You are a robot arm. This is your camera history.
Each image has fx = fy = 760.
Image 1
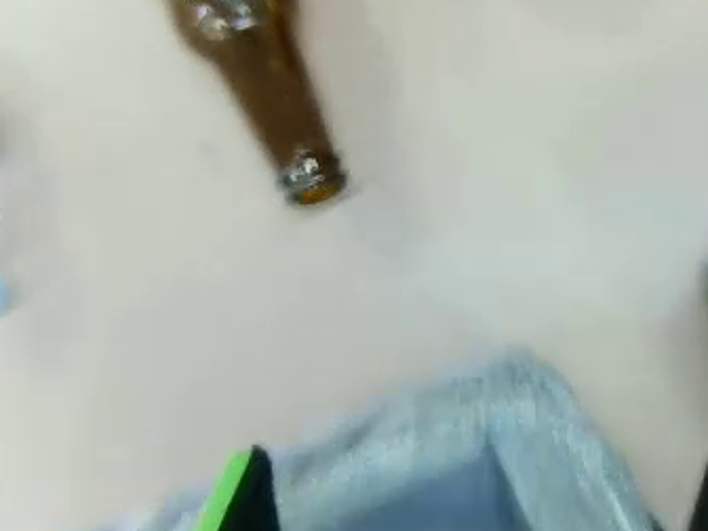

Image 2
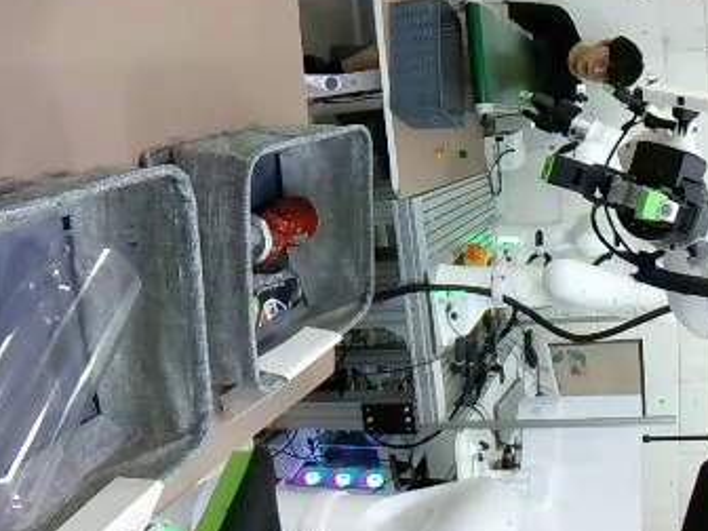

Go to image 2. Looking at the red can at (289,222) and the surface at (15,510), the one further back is the red can at (289,222).
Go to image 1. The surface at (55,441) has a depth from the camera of 14 inches.
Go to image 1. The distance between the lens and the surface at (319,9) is 13 inches.
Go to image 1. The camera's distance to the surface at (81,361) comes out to 14 inches.
